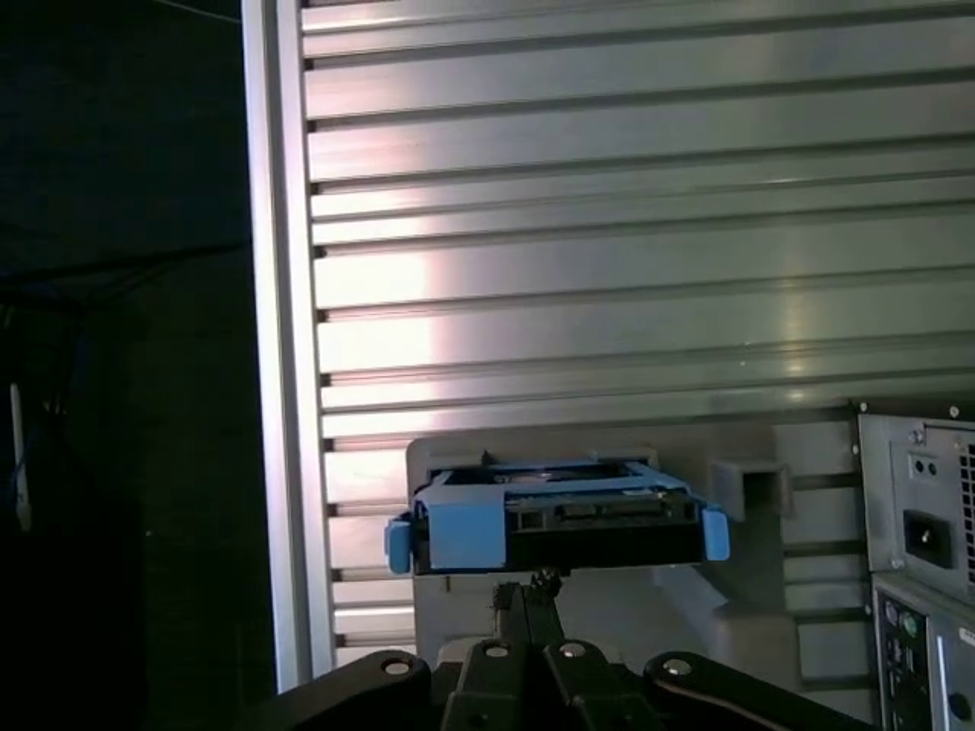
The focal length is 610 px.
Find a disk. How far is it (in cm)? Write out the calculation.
Pixel: (556, 517)
Opposite edges: (391, 522), (724, 513)
Size in the image = √((724 - 391)² + (522 - 513)²) = 333 px
Actual size ≈ 11.1 cm
Distance = focal length × actual size / size in the image = 610 × 11.1 / 333 = 20.3 cm
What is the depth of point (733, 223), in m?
0.36
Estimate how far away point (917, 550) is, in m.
0.32
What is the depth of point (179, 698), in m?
1.16
